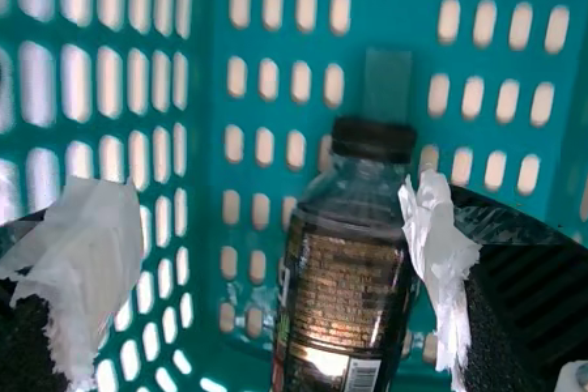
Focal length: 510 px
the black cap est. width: 0.7 inches
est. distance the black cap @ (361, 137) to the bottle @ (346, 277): 2.5 inches
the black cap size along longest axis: 1.5 inches
